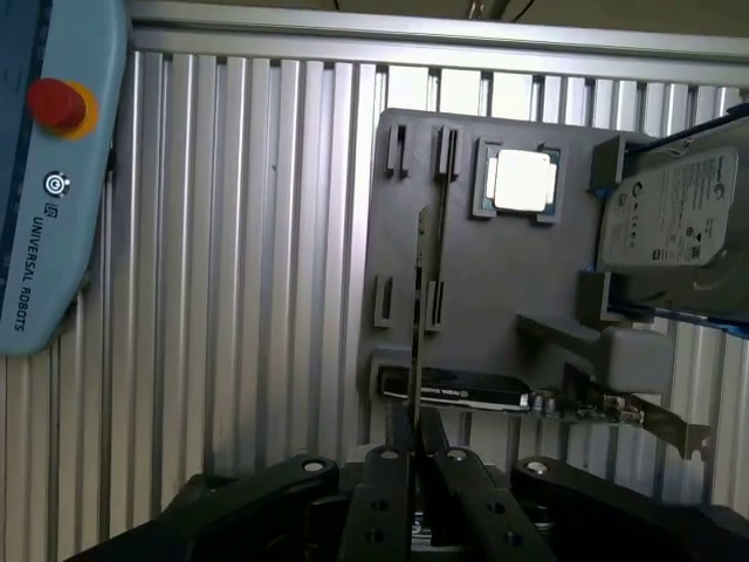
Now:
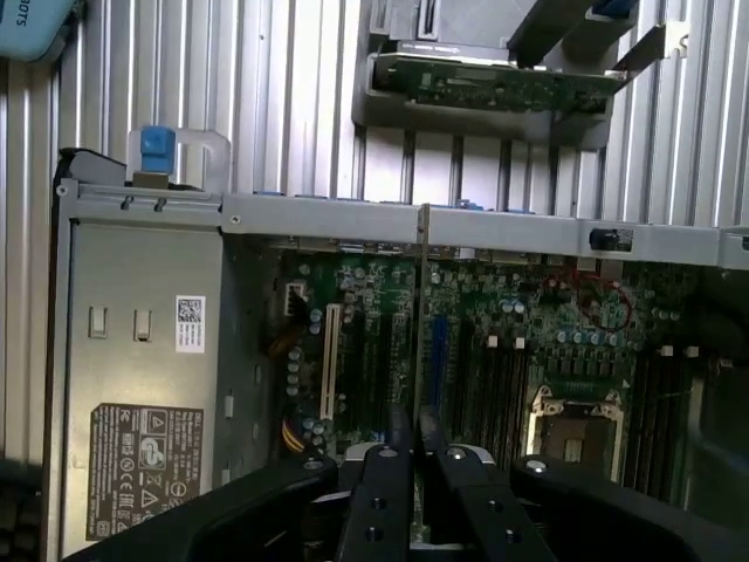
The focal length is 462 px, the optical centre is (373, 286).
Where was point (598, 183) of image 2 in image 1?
[611, 451]
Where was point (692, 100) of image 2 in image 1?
[712, 364]
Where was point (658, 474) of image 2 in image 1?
out of view
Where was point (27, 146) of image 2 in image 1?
[26, 421]
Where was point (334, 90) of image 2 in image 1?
[338, 363]
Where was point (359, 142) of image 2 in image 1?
[364, 414]
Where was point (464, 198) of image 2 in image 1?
hidden
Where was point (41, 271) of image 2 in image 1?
[38, 546]
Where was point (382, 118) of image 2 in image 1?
hidden
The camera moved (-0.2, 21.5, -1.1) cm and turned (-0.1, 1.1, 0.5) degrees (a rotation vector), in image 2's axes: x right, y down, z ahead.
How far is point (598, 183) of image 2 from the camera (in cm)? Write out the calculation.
In image 1: (611, 451)
Lens distortion: small
With the camera's turn undone = (611, 451) rotated by (0.1, -1.1, -0.5) degrees = (601, 446)
Disparity in y = 446 - 183 = 263 px
Pixels from centre = 446 - 286 = 160 px
Depth = (focal length * move down - pixels from centre * move ahead) / disparity = (462 * 21.5 - 160 * (-1.1)) / 263 = (9933 - (-176)) / 263 = 10109 / 263 = 38.4 cm
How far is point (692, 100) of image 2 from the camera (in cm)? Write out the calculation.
In image 1: (712, 364)
Lens distortion: small
With the camera's turn undone = (712, 364) rotated by (0.1, -1.1, -0.5) degrees = (699, 359)
Disparity in y = 359 - 100 = 259 px
Pixels from centre = 359 - 286 = 73 px
Depth = (focal length * move down - pixels from centre * move ahead) / disparity = (462 * 21.5 - 73 * (-1.1)) / 259 = (9933 - (-80.3)) / 259 = 10013.3 / 259 = 38.7 cm
